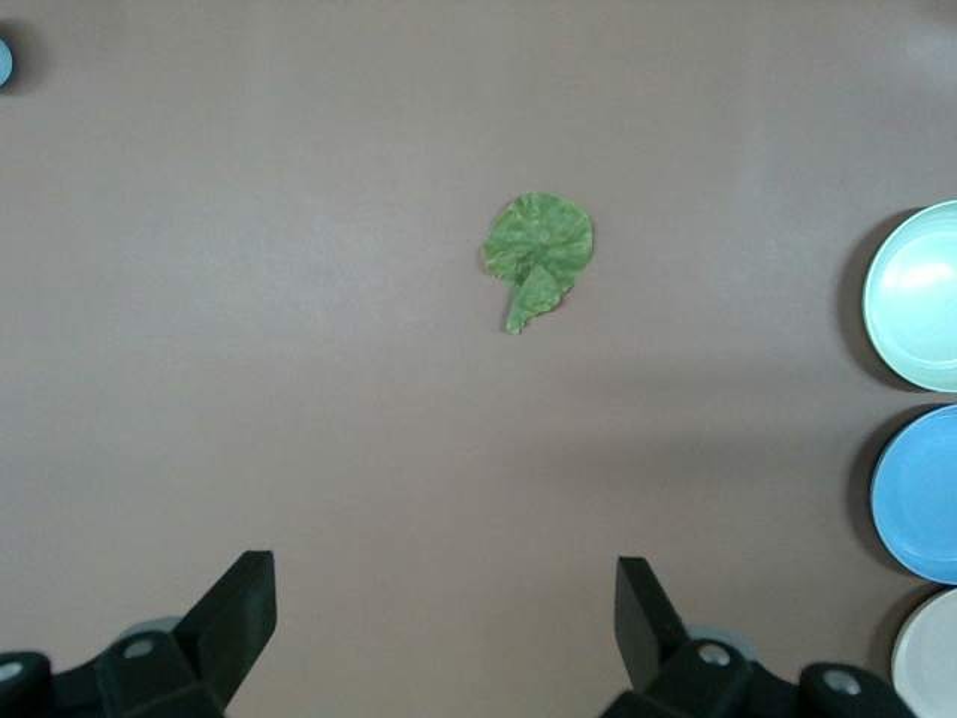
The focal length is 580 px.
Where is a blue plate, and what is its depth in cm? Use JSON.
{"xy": [915, 474], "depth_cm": 62.2}
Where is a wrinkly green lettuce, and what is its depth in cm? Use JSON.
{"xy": [536, 250], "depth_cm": 61.0}
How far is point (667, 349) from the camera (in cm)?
62.3
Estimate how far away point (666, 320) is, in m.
0.621
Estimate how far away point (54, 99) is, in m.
0.608
